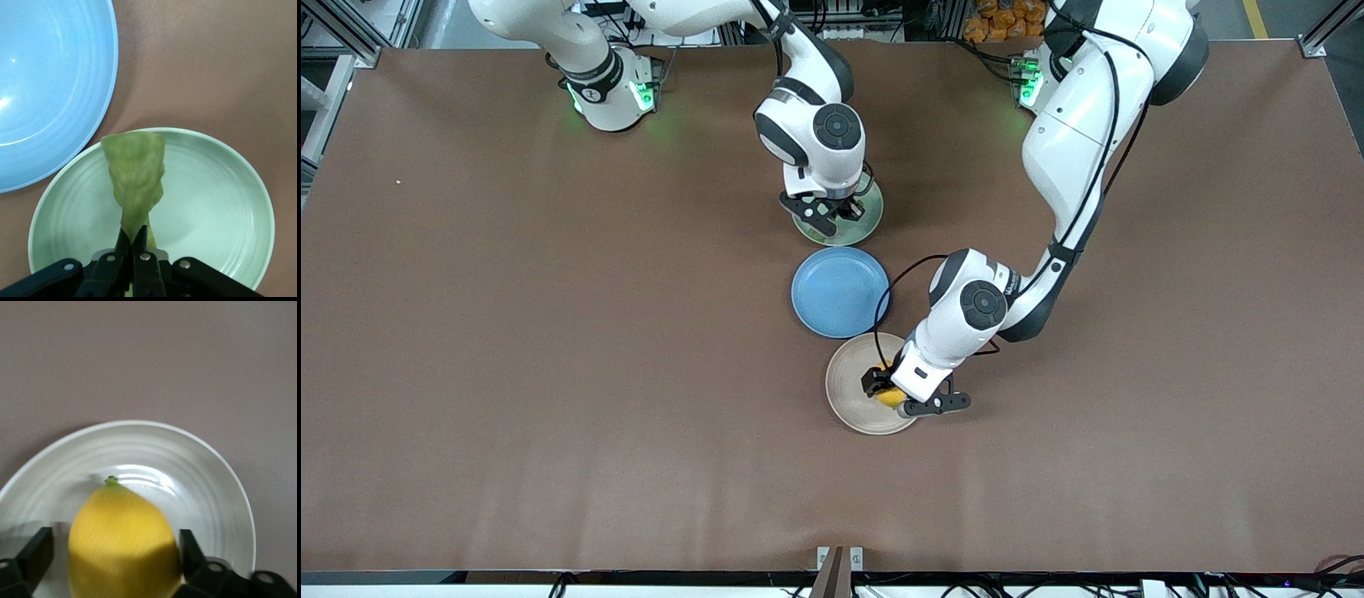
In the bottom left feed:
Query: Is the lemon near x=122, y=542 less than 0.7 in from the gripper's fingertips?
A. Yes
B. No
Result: B.
